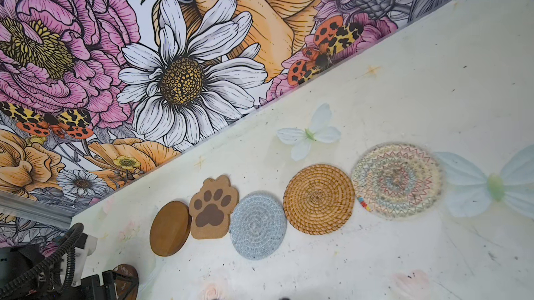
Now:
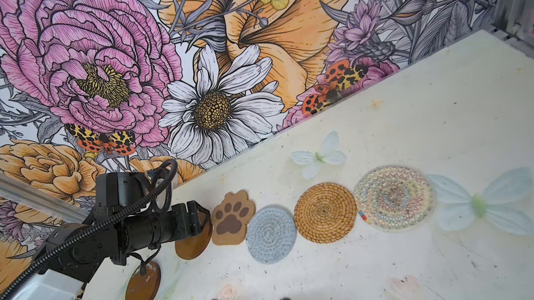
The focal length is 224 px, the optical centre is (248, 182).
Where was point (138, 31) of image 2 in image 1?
out of view
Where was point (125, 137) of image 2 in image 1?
[78, 117]
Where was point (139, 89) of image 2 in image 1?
[86, 55]
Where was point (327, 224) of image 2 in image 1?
[322, 213]
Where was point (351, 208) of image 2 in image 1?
[348, 193]
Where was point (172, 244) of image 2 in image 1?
[146, 239]
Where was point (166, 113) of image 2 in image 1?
[125, 86]
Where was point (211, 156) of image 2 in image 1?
[186, 136]
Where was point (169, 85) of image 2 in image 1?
[125, 49]
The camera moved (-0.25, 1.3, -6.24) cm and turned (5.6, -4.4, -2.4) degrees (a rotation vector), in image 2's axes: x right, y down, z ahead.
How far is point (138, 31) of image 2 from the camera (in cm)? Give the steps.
Match in image 1: out of view, so can't triangulate
Estimated depth ≈ 40.1 cm
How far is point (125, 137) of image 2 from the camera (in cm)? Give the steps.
Match in image 1: (78, 117)
Lens distortion: small
Corrected for the turn = (78, 117) rotated by (-5.6, 4.4, 2.4) degrees = (109, 137)
Shift in x = 109 - 125 = -16 px
Pixels from centre = 109 - 248 = -139 px
Depth = (focal length × move right - pixels from centre × move ahead) / shift = (224 × (-0.25) - (-139) × (-6.24)) / (-16) = (-56 - 867.36) / (-16) = -923.36 / (-16) = 57.7 cm
